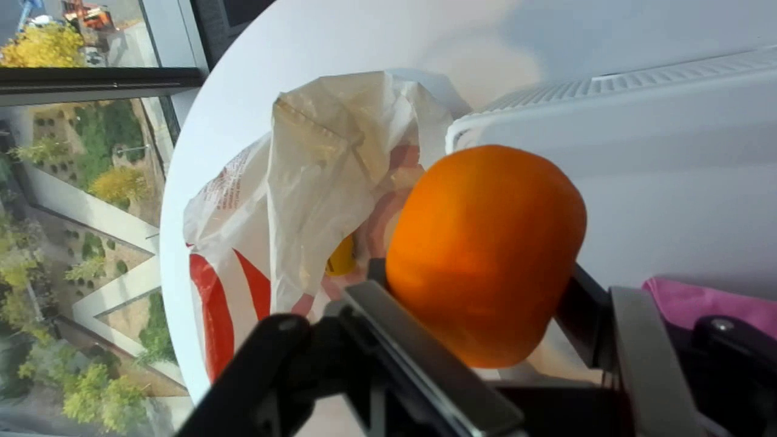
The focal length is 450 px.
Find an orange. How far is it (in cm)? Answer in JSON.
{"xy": [489, 232], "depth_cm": 11.9}
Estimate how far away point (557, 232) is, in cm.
12.4
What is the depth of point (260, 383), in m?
0.090
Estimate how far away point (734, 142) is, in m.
0.202
